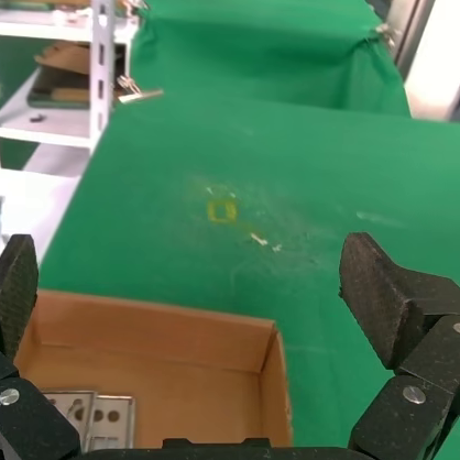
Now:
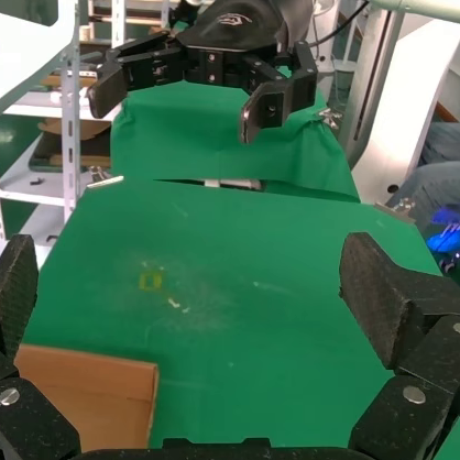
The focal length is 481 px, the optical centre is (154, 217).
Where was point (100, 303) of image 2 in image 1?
[161, 239]
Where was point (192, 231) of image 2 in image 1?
[262, 152]
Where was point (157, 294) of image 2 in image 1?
[235, 227]
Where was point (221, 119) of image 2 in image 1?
[262, 37]
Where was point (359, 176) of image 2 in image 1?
hidden
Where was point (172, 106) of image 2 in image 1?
[202, 20]
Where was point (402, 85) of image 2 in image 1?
[452, 8]
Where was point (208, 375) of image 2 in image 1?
[329, 336]
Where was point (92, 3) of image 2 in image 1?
out of view
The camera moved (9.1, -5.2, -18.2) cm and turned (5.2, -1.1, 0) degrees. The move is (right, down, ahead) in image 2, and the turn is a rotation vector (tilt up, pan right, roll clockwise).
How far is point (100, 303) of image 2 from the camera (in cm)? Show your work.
Same point in image 1: (161, 239)
Lens distortion: small
Without the rotation = (161, 239) rotated by (-5.2, 1.1, 0) degrees = (170, 283)
Disparity in x = 170 − 100 = 70 px
Pixels from centre = 170 − 154 = 16 px
Depth = (focal length × move right − pixels from centre × move ahead) / disparity = (481 × 9.1 − 16 × (-18.2)) / 70 = (4377.1 − (-291.2)) / 70 = 4668.3 / 70 = 66.7 cm
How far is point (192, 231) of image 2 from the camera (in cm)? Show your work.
Same point in image 1: (262, 152)
Lens distortion: small
Without the rotation = (262, 152) rotated by (-5.2, 1.1, 0) degrees = (271, 196)
Disparity in x = 271 − 192 = 79 px
Pixels from centre = 271 − 154 = 117 px
Depth = (focal length × move right − pixels from centre × move ahead) / disparity = (481 × 9.1 − 117 × (-18.2)) / 79 = (4377.1 − (-2129.4)) / 79 = 6506.5 / 79 = 82.4 cm
